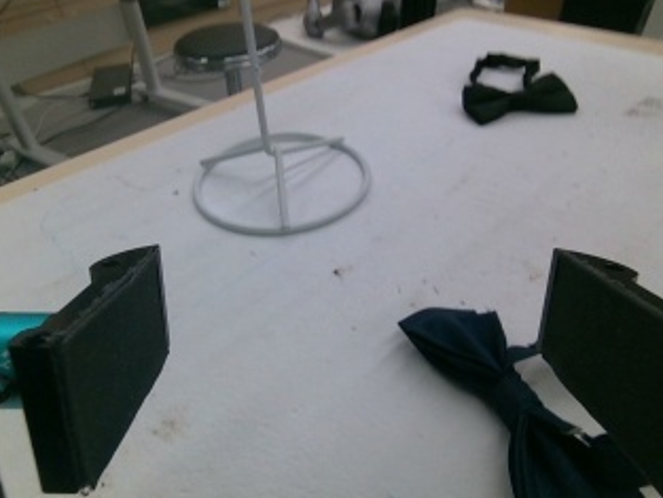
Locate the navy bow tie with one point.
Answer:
[520,418]

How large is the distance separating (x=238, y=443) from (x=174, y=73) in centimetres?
244.9

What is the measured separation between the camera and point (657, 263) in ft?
0.92

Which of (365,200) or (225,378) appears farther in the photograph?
(365,200)

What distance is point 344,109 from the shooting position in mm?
455

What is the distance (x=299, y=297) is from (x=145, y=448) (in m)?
0.11

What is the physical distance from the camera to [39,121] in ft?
6.54

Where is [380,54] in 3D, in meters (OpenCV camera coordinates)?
(0.058, -0.237, 0.562)

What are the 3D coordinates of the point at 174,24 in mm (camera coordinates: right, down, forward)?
(-903, -1290, 2583)

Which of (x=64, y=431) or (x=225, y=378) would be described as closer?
(x=64, y=431)

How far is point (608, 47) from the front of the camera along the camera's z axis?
548 mm

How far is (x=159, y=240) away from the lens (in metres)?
0.31

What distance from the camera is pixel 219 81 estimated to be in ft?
7.25

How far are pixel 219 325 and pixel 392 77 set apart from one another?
0.36 m

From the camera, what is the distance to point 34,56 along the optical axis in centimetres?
158.0

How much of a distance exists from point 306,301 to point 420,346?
71 mm

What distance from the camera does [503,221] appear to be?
315 mm

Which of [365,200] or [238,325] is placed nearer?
[238,325]
